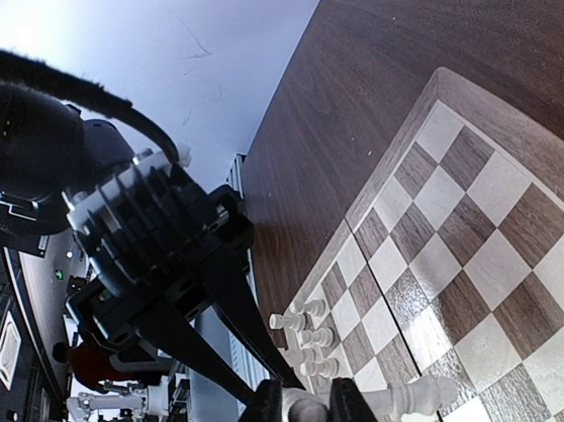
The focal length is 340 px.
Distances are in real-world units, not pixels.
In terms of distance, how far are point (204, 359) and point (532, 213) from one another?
16.4cm

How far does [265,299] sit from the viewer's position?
46.8cm

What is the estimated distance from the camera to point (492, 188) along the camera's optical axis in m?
0.156

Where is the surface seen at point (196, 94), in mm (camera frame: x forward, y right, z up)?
(670, -179, 241)

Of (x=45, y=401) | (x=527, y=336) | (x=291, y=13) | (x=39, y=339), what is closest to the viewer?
(x=527, y=336)

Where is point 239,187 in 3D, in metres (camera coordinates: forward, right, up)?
(0.719, -0.090, 0.050)

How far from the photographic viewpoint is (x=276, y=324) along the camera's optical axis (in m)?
0.295

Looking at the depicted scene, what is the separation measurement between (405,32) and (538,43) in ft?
0.503

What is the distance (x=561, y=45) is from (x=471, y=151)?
0.303ft

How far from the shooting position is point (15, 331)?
10.002 ft

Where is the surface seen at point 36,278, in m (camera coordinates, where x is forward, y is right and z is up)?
(3.608, -3.180, -0.858)

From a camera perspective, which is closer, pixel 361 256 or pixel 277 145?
pixel 361 256

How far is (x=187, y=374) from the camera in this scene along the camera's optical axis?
0.895 metres

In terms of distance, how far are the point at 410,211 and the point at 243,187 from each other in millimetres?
506

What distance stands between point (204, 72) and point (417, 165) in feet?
1.816

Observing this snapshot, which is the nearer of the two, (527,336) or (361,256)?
(527,336)

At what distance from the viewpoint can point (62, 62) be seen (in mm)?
549

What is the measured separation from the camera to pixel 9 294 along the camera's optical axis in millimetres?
3248

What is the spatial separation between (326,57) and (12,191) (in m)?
0.421

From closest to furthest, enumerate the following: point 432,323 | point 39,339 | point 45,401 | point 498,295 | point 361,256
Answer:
1. point 498,295
2. point 432,323
3. point 361,256
4. point 45,401
5. point 39,339

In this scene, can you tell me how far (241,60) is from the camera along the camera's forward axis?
63.7 cm

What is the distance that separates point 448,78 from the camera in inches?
7.76

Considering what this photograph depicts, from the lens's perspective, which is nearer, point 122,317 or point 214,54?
point 122,317
